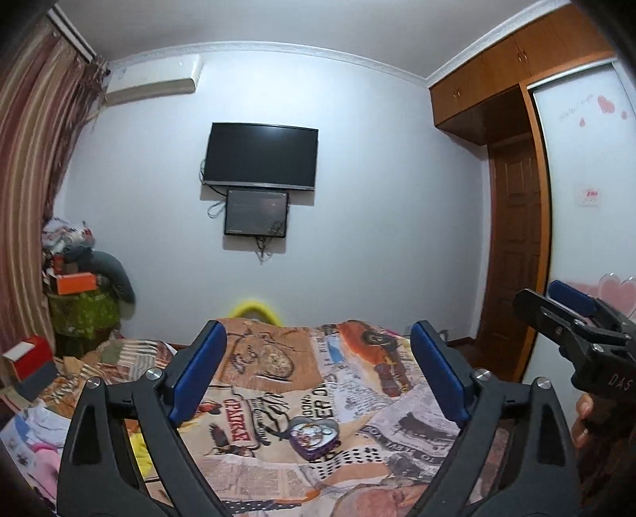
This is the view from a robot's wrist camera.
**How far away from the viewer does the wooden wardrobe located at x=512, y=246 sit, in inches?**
around 64.0 inches

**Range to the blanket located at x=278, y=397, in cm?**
around 55.5 centimetres

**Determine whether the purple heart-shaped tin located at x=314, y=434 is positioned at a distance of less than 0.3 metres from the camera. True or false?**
false

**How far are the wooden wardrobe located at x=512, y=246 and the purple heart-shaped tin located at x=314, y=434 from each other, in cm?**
around 214.5 centimetres

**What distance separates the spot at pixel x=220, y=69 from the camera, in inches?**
around 53.4 inches

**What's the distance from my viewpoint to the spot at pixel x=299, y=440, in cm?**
around 36.5 centimetres

